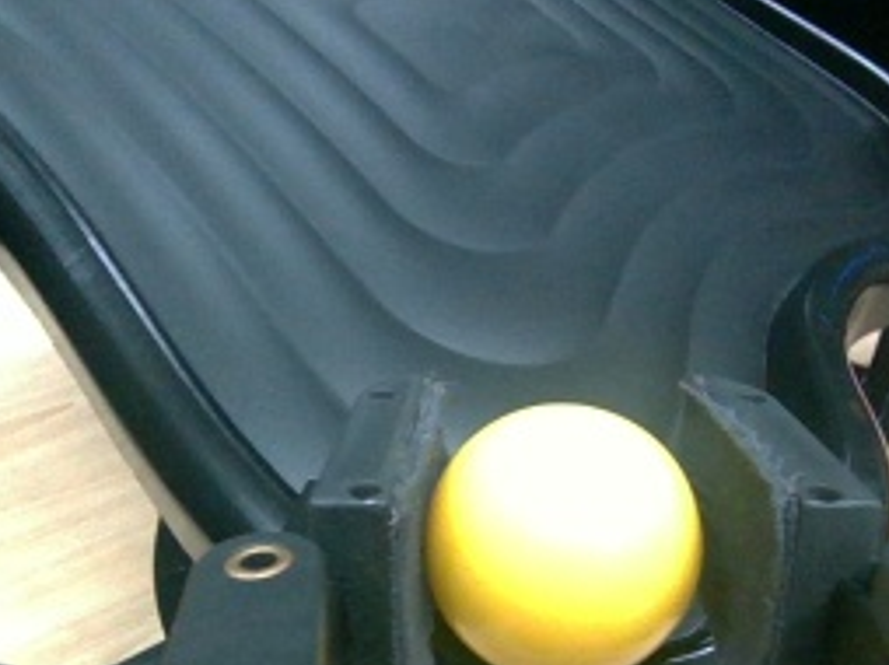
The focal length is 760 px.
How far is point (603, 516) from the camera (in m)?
0.079
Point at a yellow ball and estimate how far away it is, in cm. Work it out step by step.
Location: (565, 523)
Endpoints: (428, 544), (701, 544)
Size in the image = 701 - 428 = 273 px
Physical size ≈ 3.0 cm
Distance from the camera = focal length * physical size / size in the image = 760 * 3.0 / 273 = 8.4 cm
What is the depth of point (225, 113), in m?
0.172
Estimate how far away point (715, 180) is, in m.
0.225
